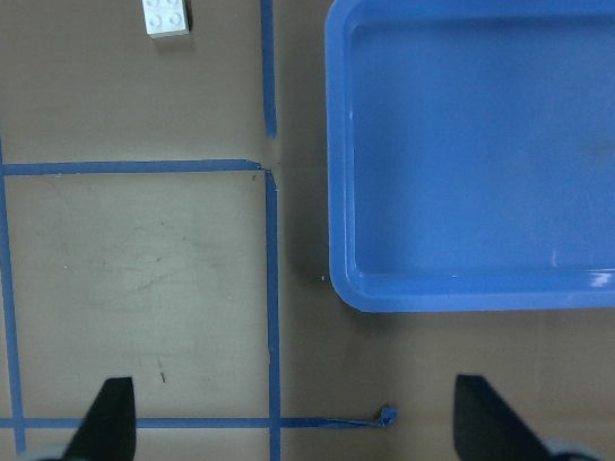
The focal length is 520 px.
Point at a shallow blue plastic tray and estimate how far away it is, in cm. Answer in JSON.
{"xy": [470, 85], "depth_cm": 43.1}
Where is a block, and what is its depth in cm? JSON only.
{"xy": [164, 8], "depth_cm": 42.4}
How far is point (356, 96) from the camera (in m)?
0.43
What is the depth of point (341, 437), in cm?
47.8
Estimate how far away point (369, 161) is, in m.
0.44
